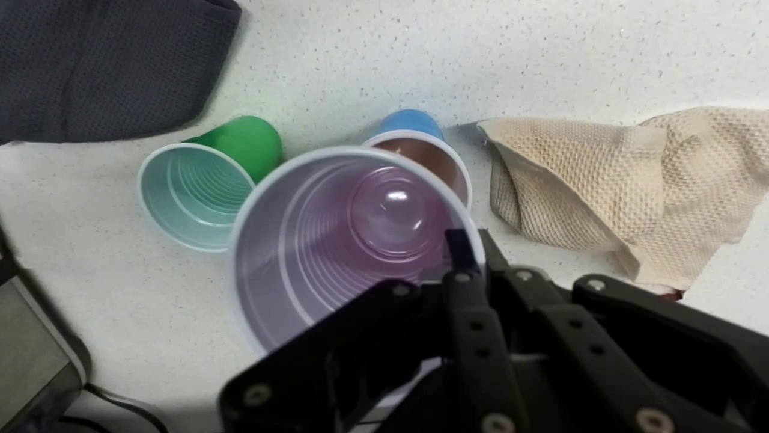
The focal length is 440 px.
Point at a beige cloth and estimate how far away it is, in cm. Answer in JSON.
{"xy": [644, 191], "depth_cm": 36.2}
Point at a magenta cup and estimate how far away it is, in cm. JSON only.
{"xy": [348, 214], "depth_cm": 24.9}
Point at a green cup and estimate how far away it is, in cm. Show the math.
Position in the image: (201, 173)
Edges: (167, 233), (240, 117)
Apparent size = √((240 − 167)² + (233 − 117)²) = 137 px
Actual size ≈ 11.7 cm
Distance = focal length × actual size / apparent size = 440 × 11.7 / 137 = 37.6 cm
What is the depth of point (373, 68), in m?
0.383
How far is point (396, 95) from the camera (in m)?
0.393
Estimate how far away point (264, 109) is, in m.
0.408
